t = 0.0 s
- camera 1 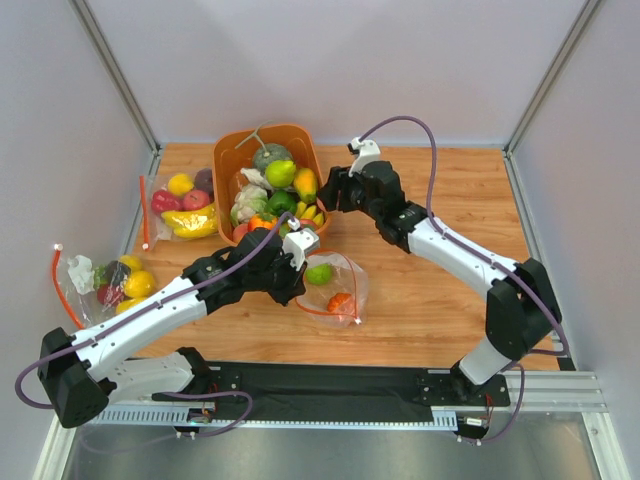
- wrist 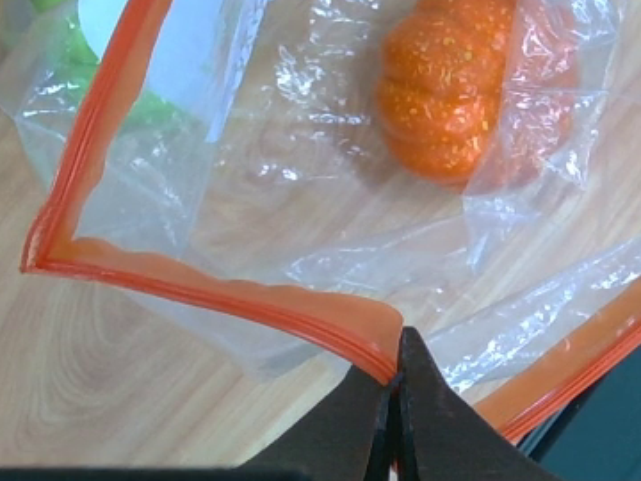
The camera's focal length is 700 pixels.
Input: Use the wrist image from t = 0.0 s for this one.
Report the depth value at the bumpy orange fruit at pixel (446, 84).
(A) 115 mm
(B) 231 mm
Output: B
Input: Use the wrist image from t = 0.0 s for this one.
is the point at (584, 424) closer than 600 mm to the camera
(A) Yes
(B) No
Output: A
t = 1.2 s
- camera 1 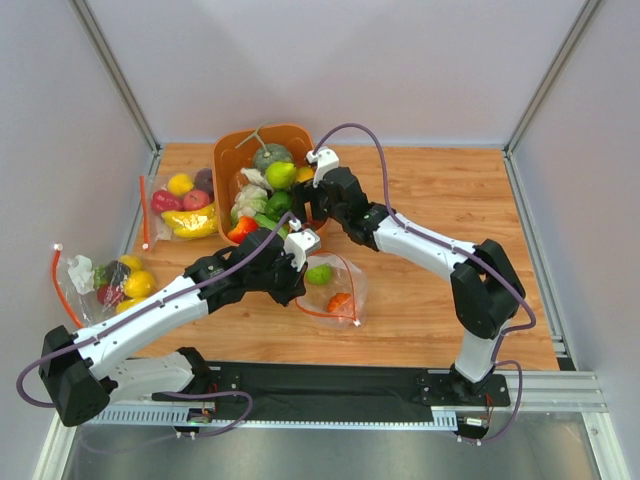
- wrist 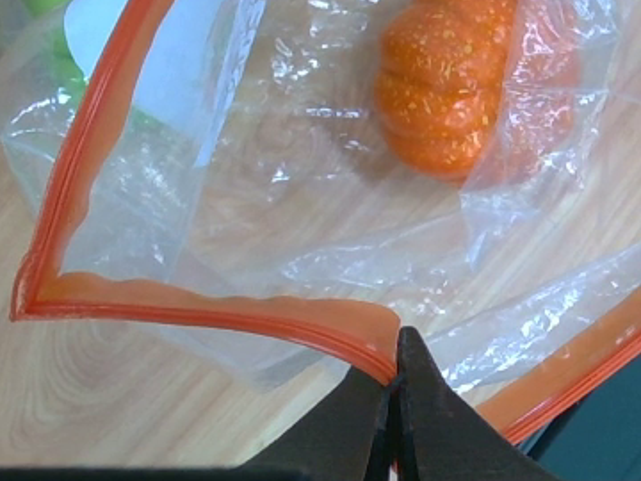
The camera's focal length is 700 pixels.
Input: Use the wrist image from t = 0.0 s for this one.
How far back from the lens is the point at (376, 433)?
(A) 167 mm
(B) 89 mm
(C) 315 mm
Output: B
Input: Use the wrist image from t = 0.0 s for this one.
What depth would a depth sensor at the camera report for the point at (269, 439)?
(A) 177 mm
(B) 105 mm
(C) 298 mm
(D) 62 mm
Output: C
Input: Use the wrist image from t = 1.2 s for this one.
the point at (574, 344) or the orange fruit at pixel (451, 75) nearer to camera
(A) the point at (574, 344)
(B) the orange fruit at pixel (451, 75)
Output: A
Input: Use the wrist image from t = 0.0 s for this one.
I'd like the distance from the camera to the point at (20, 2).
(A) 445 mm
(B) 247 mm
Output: B
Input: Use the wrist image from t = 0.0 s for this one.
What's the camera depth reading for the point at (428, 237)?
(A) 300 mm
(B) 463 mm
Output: A
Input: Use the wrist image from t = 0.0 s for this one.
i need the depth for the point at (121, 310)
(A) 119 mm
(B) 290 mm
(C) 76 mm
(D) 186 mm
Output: B
